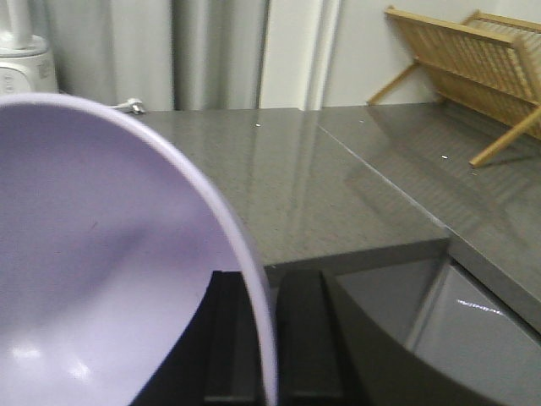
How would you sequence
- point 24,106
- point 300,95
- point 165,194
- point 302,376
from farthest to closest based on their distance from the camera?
point 300,95 → point 165,194 → point 24,106 → point 302,376

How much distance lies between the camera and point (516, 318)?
582mm

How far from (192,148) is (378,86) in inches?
24.57

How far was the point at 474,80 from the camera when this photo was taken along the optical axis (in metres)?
1.020

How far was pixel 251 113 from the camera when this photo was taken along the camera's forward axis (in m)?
1.110

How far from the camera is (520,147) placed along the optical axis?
1.022 metres

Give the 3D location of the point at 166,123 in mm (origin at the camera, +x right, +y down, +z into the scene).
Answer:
(-246, -157, 999)

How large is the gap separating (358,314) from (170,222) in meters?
0.079

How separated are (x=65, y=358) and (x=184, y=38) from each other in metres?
0.954

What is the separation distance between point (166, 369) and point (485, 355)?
68.9 cm

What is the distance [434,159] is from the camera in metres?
0.921

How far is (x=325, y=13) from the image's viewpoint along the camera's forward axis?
1049 millimetres

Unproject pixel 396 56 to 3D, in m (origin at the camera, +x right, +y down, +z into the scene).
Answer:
(0.359, -0.378, 1.201)

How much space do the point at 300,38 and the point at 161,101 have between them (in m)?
0.382

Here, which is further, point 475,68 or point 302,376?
point 475,68

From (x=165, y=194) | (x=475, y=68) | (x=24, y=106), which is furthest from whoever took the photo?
(x=475, y=68)

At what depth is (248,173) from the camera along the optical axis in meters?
0.822

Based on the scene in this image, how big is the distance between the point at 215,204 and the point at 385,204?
2.352 ft

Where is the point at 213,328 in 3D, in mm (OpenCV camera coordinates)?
(-12, 29, 86)

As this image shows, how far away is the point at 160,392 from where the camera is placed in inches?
2.71

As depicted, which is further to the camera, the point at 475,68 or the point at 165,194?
the point at 475,68

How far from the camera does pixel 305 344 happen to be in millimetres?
84

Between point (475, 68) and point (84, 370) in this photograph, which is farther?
point (475, 68)
